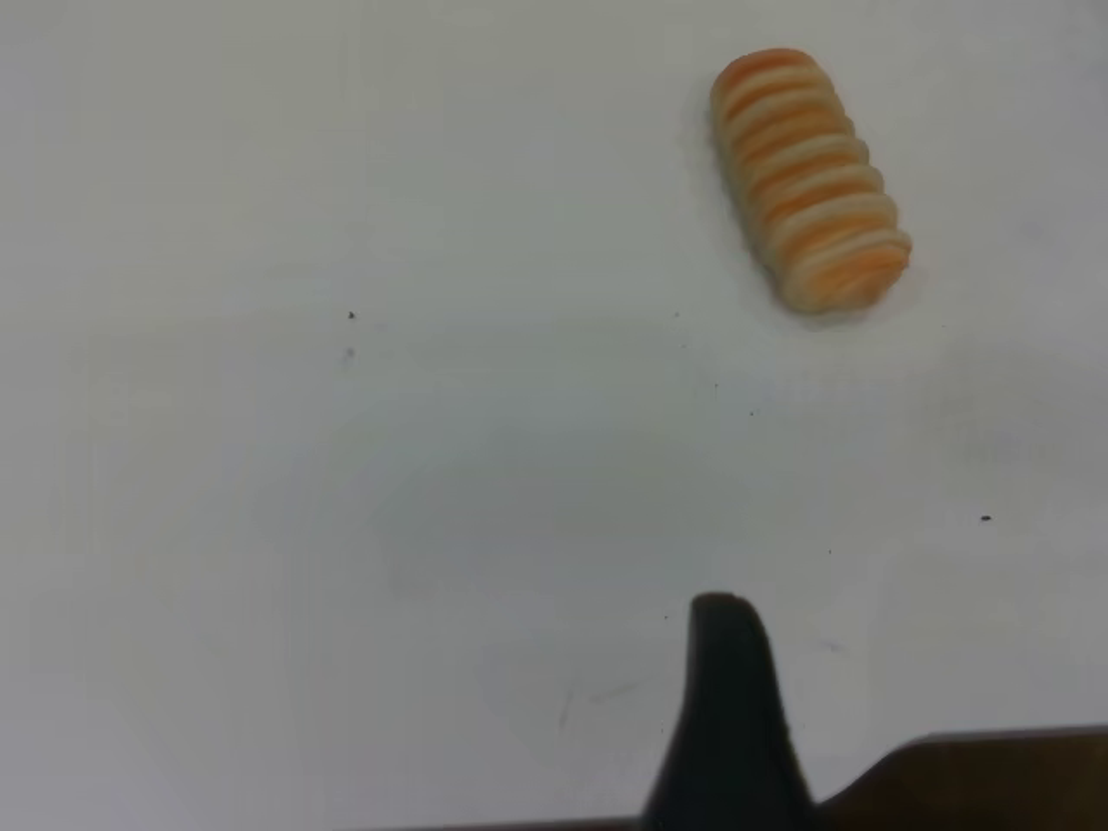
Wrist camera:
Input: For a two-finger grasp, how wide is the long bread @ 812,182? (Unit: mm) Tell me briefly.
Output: Measured across, the long bread @ 812,182 comes to 66 mm.
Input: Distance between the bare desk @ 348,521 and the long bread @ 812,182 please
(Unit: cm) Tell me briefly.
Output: The straight-line distance between the bare desk @ 348,521 and the long bread @ 812,182 is 26.1 cm.
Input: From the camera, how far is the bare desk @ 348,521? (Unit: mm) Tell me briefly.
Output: The estimated depth of the bare desk @ 348,521 from the camera is 460 mm.
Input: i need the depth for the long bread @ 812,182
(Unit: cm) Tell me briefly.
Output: The long bread @ 812,182 lies at roughly 49.1 cm from the camera.
